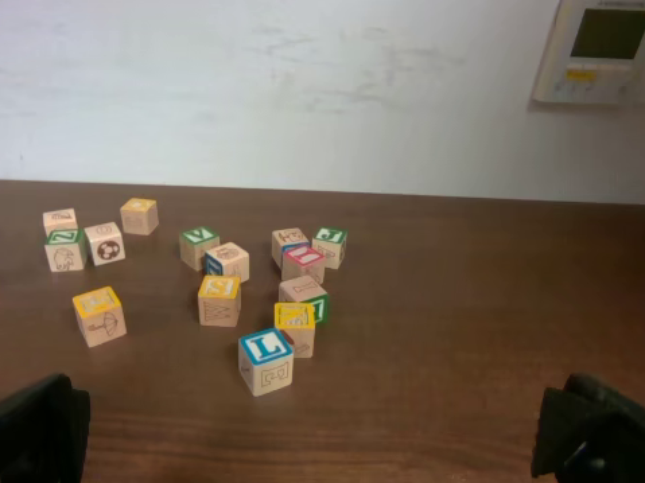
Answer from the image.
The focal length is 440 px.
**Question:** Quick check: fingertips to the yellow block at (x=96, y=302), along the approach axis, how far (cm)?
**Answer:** about 21.6 cm

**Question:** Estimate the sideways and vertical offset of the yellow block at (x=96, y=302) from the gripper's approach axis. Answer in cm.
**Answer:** left: 15.3 cm, then down: 11.3 cm

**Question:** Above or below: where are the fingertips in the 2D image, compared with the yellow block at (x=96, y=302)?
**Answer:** below

